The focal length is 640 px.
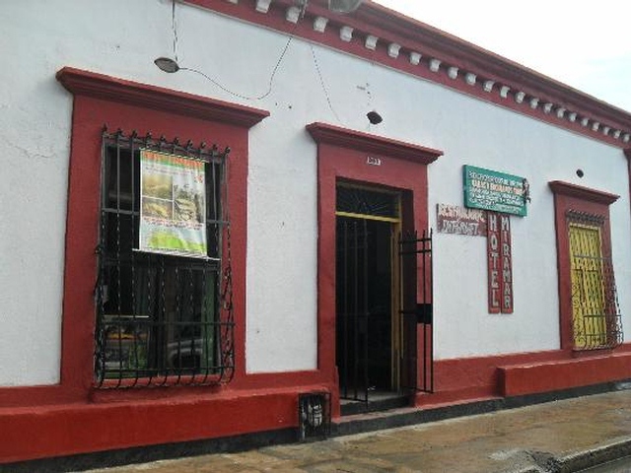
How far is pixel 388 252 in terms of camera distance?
25.9 ft

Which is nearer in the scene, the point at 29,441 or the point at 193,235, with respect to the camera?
the point at 29,441

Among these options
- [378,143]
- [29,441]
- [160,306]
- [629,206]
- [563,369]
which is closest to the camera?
[29,441]

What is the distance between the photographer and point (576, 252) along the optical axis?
1012 cm

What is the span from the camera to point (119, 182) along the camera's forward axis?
5.45 meters

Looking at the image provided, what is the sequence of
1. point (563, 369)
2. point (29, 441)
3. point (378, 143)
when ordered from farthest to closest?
1. point (563, 369)
2. point (378, 143)
3. point (29, 441)

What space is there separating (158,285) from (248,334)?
3.30 feet

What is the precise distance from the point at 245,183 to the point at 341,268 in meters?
2.49

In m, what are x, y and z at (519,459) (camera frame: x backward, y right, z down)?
(-5.73, 1.81, 1.98)

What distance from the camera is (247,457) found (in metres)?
5.55

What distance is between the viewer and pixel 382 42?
755 cm

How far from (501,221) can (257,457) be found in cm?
493

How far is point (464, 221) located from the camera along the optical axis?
27.2 ft

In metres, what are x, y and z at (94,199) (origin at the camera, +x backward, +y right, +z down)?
(-5.27, -1.81, -0.30)

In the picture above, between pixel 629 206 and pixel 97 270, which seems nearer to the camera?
pixel 97 270

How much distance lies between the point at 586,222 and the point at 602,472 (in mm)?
5298

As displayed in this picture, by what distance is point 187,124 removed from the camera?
19.1ft

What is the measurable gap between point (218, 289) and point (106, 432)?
5.08 ft

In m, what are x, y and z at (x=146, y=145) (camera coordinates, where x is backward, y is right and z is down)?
(-5.57, -1.46, -0.79)

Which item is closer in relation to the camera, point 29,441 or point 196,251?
point 29,441

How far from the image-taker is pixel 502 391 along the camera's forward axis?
8.37m

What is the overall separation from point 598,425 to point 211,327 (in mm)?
4696

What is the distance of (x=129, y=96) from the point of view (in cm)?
544
